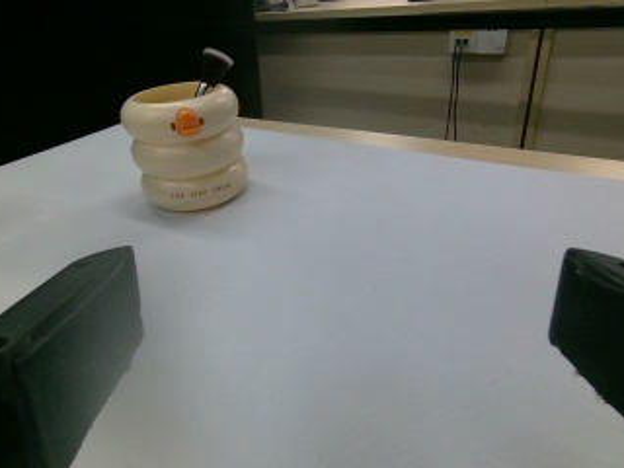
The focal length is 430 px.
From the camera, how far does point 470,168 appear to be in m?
0.415

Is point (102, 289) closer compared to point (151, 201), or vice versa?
point (102, 289)

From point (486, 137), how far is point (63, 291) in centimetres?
158.3

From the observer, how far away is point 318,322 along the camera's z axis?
0.816 feet

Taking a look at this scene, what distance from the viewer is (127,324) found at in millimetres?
85

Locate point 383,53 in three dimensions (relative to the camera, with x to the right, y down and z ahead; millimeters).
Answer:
(253, -642, 1507)

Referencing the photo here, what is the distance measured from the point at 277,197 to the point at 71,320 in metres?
0.332

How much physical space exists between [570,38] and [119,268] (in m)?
1.520

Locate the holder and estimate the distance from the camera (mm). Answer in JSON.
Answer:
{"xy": [184, 147], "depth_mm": 349}

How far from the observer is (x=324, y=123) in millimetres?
1768

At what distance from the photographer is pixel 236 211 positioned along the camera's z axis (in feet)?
1.244

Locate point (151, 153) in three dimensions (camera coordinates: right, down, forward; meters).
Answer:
(-0.136, -0.068, 0.355)

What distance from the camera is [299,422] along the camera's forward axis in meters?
0.194

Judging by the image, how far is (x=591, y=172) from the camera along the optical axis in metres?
0.432

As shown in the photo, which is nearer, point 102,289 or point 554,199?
point 102,289

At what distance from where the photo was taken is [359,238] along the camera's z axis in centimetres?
32.4

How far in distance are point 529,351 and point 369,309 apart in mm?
87

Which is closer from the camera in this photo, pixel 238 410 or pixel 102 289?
pixel 102 289
